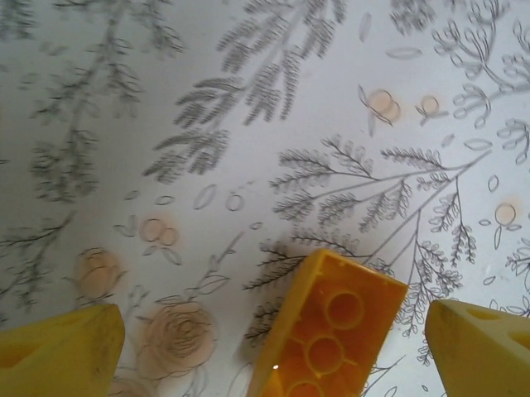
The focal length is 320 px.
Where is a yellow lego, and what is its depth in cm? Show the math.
Pixel: (341, 305)
Endpoints: (277, 318), (374, 362)
Span in the image = sqrt((374 - 277)**2 + (362 - 318)**2) = 107 px
Actual span ~ 3.5 cm
Depth = focal length * actual span / span in the image = 320 * 3.5 / 107 = 10.5 cm
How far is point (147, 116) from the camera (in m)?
0.119
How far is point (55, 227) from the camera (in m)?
0.117
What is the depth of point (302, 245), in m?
0.125
